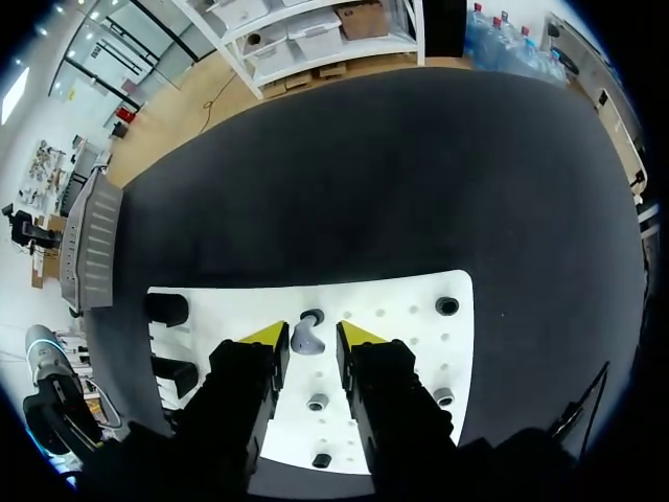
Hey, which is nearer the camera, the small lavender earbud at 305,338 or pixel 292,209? small lavender earbud at 305,338
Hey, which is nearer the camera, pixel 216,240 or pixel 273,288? pixel 273,288
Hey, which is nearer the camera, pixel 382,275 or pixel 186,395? pixel 382,275
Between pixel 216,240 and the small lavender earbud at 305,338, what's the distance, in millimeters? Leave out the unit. 123
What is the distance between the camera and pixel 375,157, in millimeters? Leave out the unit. 148
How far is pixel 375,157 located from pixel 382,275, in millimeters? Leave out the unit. 83
